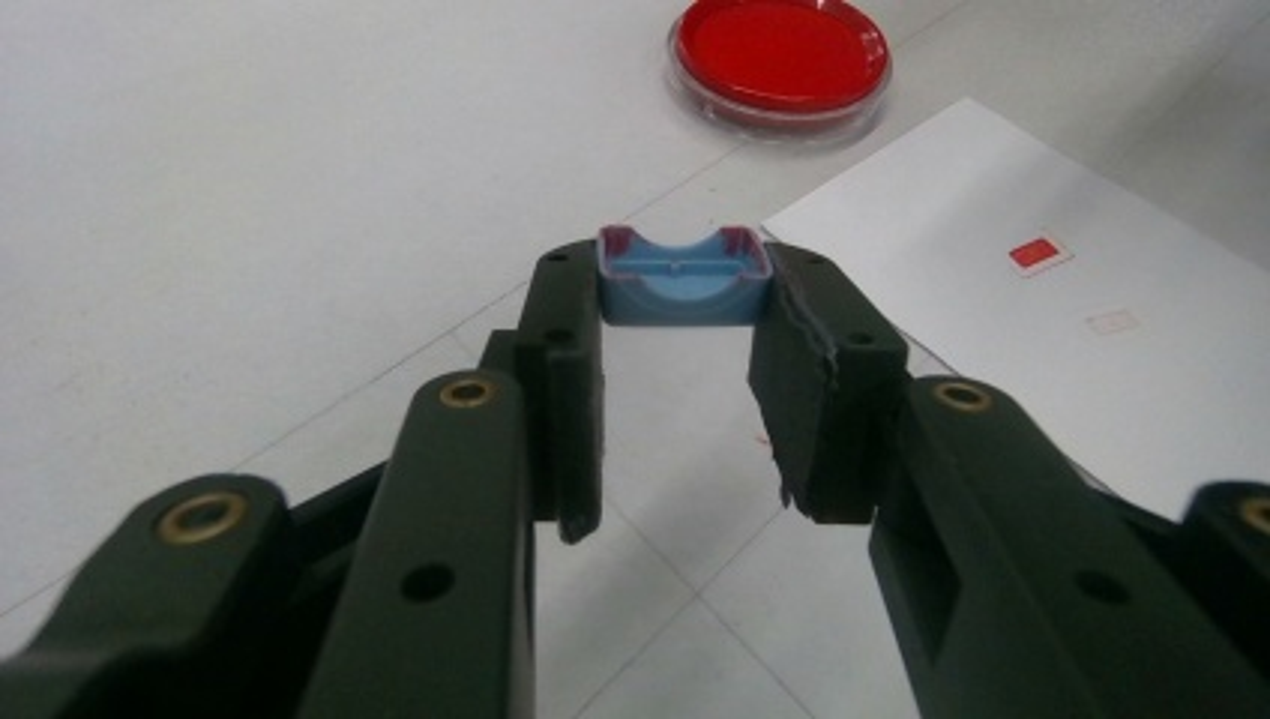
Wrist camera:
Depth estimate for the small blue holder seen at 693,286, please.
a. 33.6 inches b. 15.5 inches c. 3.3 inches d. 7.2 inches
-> c
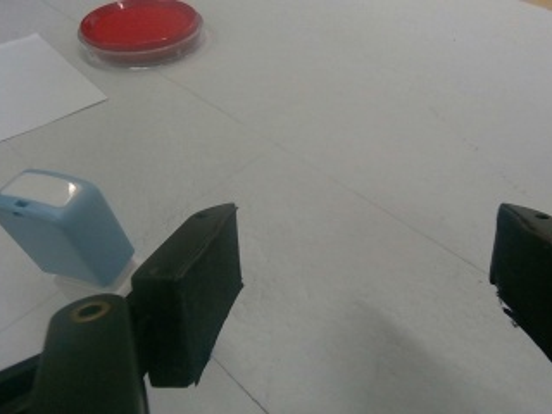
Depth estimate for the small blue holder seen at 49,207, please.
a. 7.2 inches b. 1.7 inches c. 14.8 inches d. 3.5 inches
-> d
